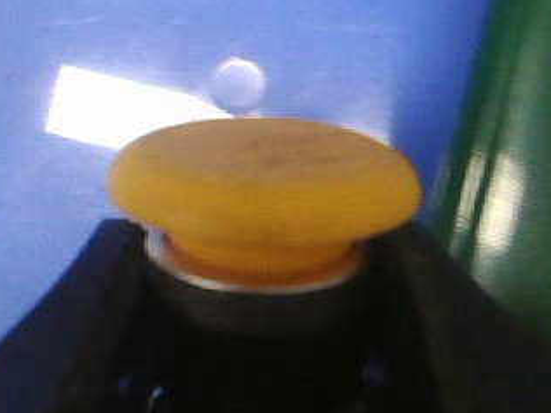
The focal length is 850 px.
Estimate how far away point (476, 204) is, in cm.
18.4
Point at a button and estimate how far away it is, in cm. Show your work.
Position in the image: (260, 201)
Edges: (115, 203), (417, 203)
Span in pixels = 417 - 115 = 302 px
Physical span ~ 3.9 cm
Distance = focal length * physical span / span in pixels = 850 * 3.9 / 302 = 11.0 cm
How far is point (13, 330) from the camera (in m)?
0.088
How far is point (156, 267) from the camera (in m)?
0.105
